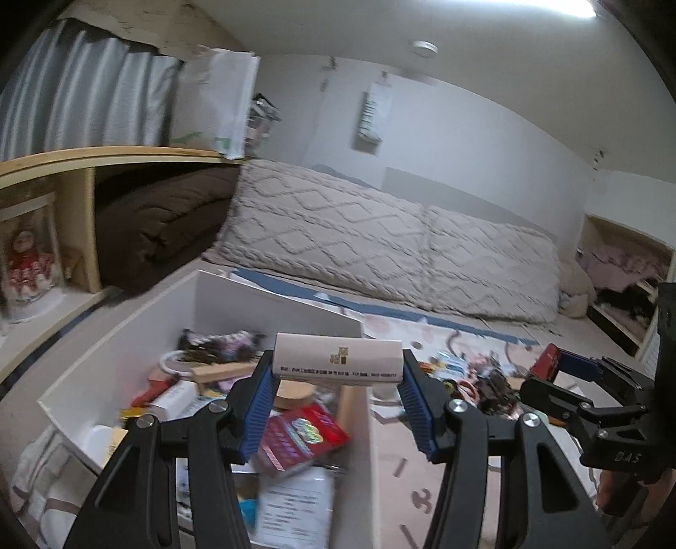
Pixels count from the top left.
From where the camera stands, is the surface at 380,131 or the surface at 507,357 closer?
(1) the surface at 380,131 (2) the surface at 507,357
(2)
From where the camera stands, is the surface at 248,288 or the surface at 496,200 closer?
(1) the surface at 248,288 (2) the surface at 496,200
(1)
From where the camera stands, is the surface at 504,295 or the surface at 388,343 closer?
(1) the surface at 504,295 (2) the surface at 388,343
(2)
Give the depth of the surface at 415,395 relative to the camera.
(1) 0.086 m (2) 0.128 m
(1)
